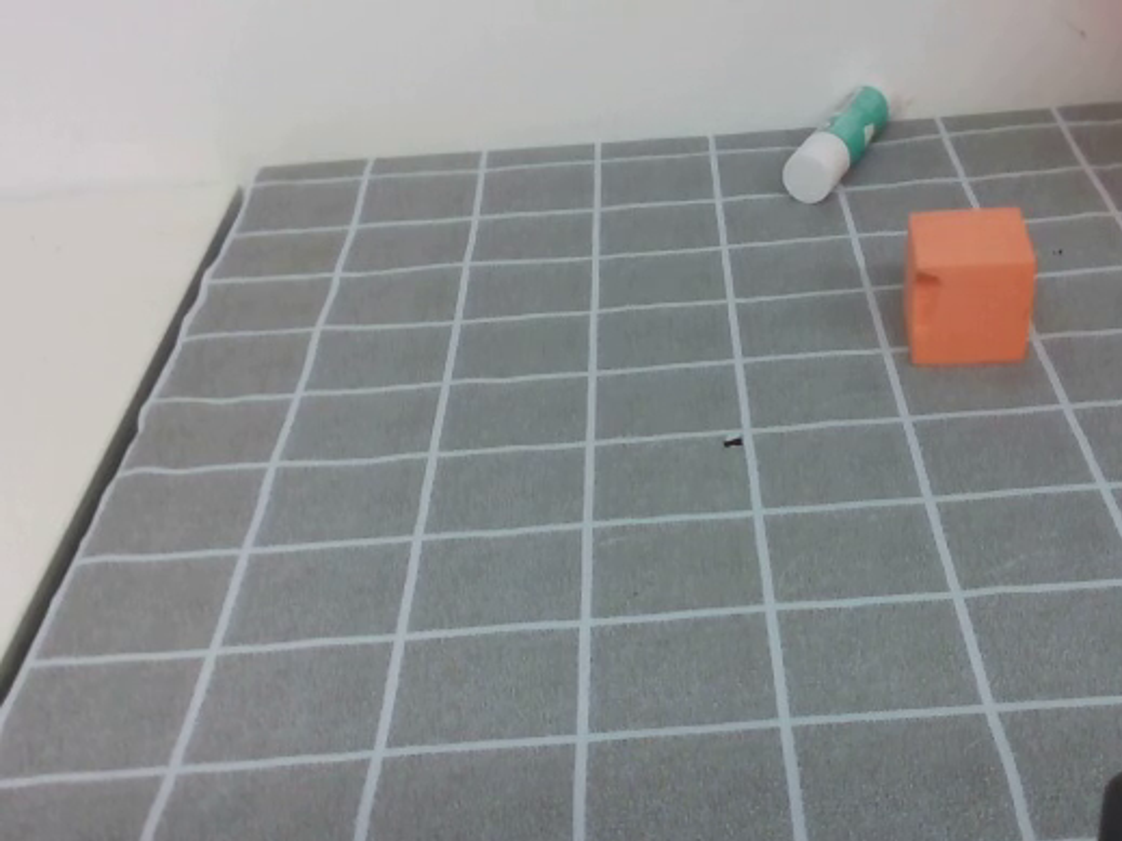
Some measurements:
Not the length, the width: how wide is the orange cube at (967, 290) (cm)? about 4.0 centimetres
